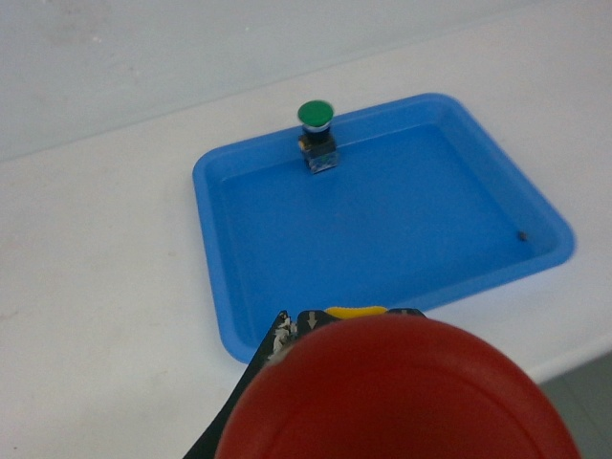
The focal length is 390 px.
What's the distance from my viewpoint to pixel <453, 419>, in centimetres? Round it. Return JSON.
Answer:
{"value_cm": 7}
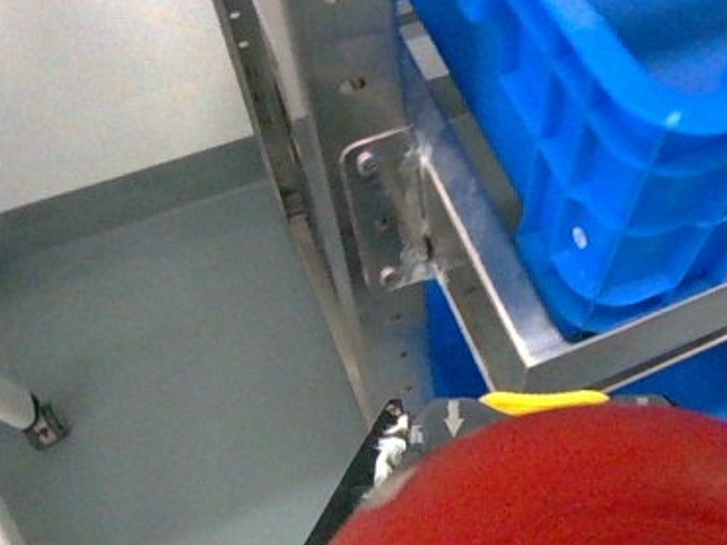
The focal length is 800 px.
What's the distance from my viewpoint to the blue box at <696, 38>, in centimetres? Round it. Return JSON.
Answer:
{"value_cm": 47}
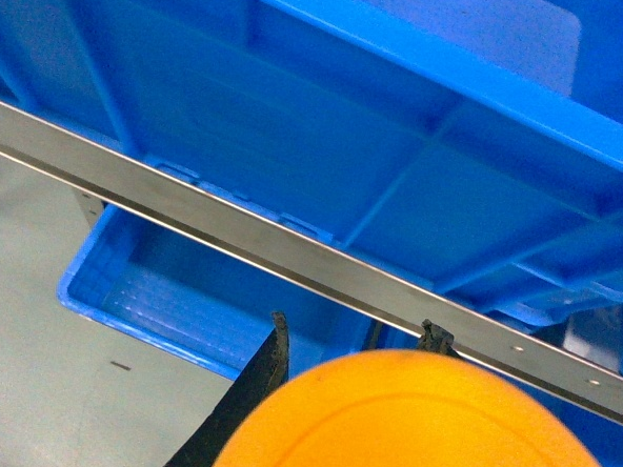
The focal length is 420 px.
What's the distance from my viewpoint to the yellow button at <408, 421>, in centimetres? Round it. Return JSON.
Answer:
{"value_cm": 6}
